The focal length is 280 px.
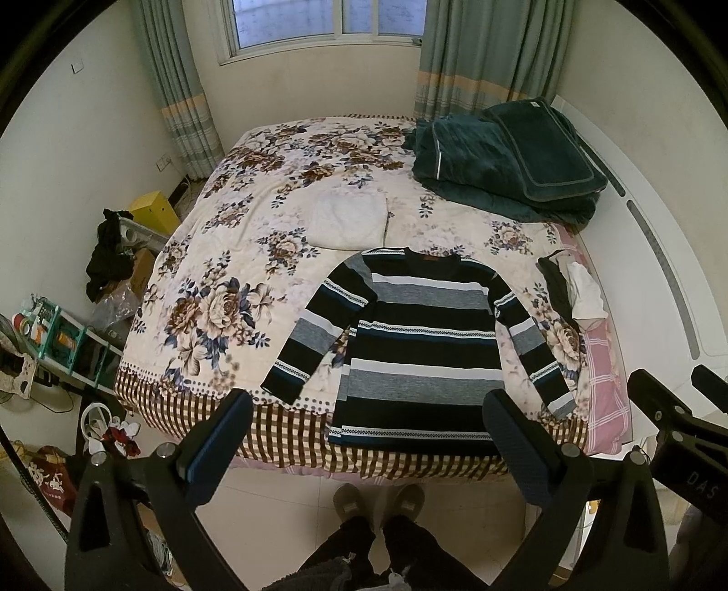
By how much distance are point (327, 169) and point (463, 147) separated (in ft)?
1.839

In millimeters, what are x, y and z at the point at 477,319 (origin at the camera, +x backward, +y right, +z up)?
(-723, 308, -36)

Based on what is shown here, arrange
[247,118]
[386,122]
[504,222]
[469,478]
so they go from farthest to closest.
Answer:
[247,118] > [386,122] > [504,222] > [469,478]

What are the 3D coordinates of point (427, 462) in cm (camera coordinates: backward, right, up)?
(-54.8, 13.9, -35.3)

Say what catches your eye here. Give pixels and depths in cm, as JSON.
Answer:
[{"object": "long-sleeved striped sweater", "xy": [410, 346], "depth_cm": 69.3}, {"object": "folded white garment", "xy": [348, 221], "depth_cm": 87.0}, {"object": "floral bedspread", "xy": [237, 255], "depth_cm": 84.6}]

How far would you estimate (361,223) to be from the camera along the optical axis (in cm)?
86.4

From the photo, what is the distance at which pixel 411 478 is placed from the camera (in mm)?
582

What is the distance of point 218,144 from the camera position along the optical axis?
62.41 inches

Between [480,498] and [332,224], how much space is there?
117.9 cm

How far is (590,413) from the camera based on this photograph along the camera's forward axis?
55.2 cm

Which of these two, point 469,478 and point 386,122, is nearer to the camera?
point 469,478

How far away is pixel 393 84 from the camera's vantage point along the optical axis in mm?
1272

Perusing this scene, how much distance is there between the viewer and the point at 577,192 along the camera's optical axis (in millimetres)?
745

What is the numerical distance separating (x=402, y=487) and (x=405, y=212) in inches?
38.84

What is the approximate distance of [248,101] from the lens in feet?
4.461

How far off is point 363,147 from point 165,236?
128.3cm

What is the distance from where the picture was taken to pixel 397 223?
91.6 cm

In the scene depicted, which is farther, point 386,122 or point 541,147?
point 386,122
